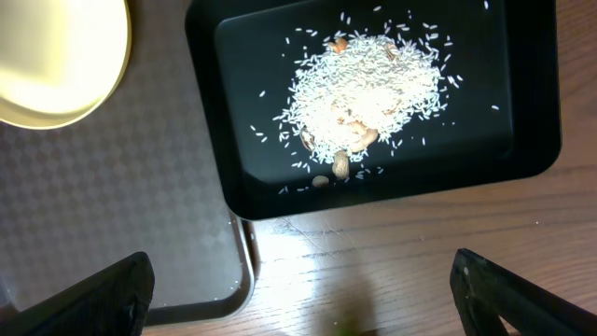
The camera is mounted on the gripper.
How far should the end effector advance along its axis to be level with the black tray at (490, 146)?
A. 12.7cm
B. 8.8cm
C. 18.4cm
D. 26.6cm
C. 18.4cm

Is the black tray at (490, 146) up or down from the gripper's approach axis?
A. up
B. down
B. down

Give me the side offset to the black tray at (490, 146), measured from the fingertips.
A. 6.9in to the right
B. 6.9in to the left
A. 6.9in to the right

